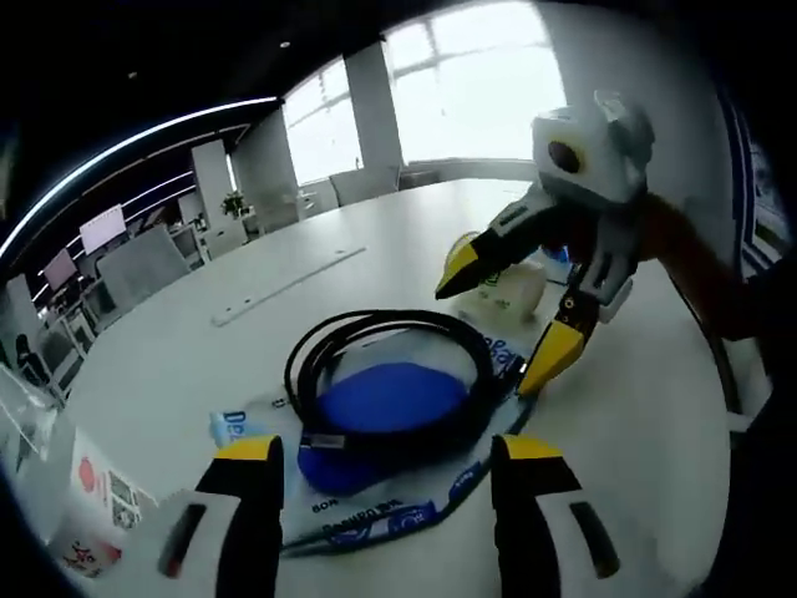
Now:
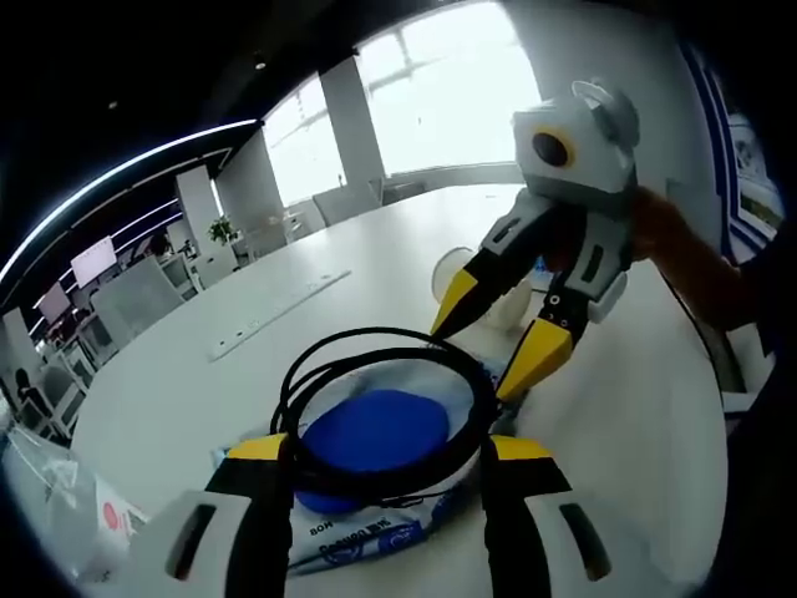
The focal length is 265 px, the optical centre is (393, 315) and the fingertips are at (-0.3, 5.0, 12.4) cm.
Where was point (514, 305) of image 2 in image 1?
[531, 293]
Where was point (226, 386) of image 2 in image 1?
[230, 352]
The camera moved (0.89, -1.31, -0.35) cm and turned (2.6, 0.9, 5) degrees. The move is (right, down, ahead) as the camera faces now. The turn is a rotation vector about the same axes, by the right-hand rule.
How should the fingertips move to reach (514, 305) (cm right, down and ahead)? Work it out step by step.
Same point in image 1: (531, 293)
Lens distortion: too large to triangulate
Depth by eye: about 22.7 cm
Right of the camera: about 11.3 cm
Down from the camera: about -0.9 cm
From the fingertips = (right, down, depth) - fingertips = (11.3, -0.9, 22.7) - (-0.3, 5.0, 12.4) = (11.6, -5.9, 10.3) cm
Is that point where the fingertips would close? no
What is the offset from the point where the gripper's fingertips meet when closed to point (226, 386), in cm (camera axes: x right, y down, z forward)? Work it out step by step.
Same point in image 1: (230, 352)
Lens distortion: too large to triangulate
Depth by eye: about 26.4 cm
Right of the camera: about -20.2 cm
Down from the camera: about 8.6 cm
From the fingertips = (right, down, depth) - fingertips = (-20.2, 8.6, 26.4) - (-0.3, 5.0, 12.4) = (-19.9, 3.6, 14.0) cm
Is that point where the fingertips would close? no
